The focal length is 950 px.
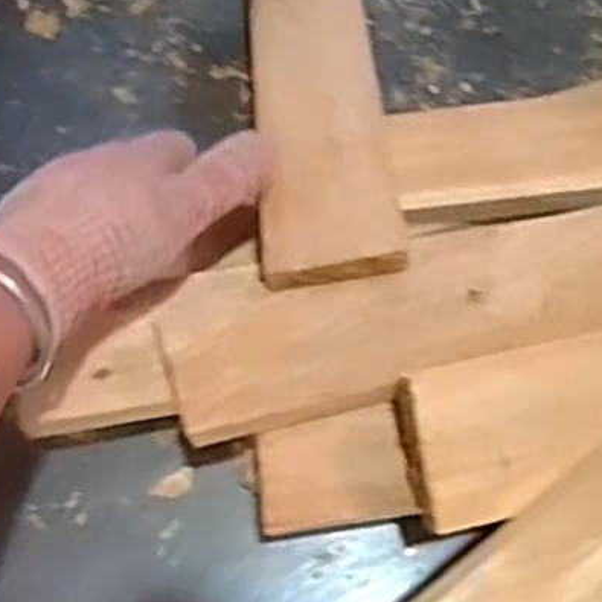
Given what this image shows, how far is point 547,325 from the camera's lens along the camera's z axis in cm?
43.8

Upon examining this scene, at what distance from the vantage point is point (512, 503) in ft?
1.328

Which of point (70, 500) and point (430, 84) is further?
point (430, 84)

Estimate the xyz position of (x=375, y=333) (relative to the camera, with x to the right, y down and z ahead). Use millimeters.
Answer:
(34, 15, 437)

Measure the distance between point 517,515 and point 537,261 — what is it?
0.124m

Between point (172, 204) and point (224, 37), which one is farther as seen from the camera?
point (224, 37)

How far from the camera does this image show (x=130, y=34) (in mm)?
656

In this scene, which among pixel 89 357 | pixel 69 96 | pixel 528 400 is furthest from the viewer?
pixel 69 96

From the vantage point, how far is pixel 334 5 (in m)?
0.584

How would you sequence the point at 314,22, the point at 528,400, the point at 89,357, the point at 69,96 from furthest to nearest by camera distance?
1. the point at 69,96
2. the point at 314,22
3. the point at 89,357
4. the point at 528,400

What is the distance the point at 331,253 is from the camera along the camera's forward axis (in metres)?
0.449

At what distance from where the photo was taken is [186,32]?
0.654 metres

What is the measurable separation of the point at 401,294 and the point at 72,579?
0.216 m

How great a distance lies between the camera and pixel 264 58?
54.4cm

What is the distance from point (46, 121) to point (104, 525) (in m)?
0.277

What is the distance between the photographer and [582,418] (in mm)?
406

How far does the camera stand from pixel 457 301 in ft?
1.462

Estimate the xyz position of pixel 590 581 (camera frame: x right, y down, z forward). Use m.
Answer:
(0.117, 0.113, 0.387)

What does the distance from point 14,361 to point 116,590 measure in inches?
6.32

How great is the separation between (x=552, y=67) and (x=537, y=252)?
0.220m

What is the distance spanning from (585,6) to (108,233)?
41.0 cm

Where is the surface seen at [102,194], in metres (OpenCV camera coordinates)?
(-0.087, -0.047, 0.420)

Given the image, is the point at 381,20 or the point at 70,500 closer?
the point at 70,500
